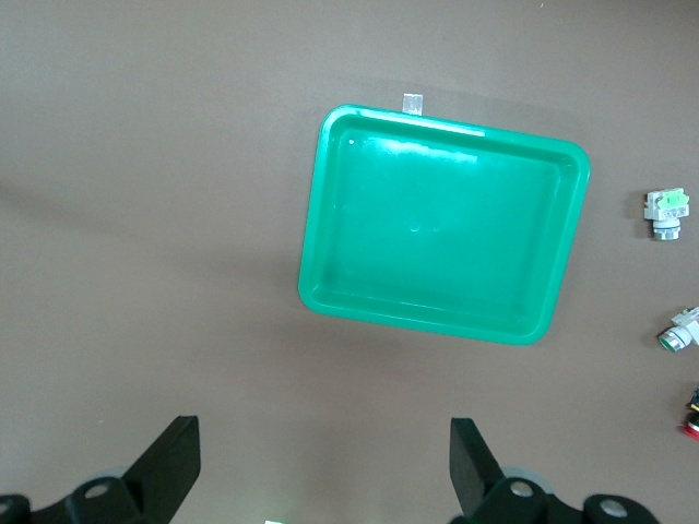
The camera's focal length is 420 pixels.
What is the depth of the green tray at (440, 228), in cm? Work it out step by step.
Physical span ≈ 33.3 cm
Edge pixels: (310, 204), (569, 248)
Span in pixels = √((569 - 310)² + (248 - 204)²) = 263 px
Distance from the camera = focal length × physical span / span in pixels = 420 × 33.3 / 263 = 53.2 cm
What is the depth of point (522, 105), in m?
0.525
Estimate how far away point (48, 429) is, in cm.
63.4
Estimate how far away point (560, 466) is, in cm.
62.8
